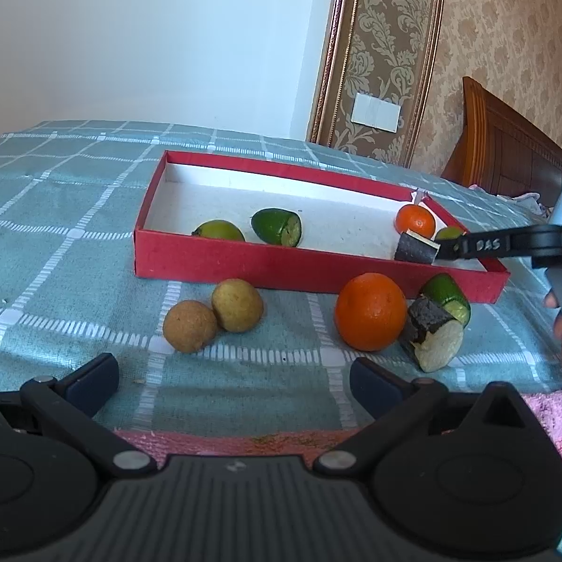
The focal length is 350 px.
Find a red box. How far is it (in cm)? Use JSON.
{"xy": [339, 204], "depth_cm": 37.7}
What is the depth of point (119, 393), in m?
0.142
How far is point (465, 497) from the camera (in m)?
0.041
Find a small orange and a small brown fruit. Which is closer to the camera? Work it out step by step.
Small orange: at (413, 217), depth ≈ 32.0 cm
Small brown fruit: at (191, 325), depth ≈ 16.1 cm
Comparison: 16.1 < 32.0
Closer: small brown fruit
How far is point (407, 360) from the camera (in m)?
0.184
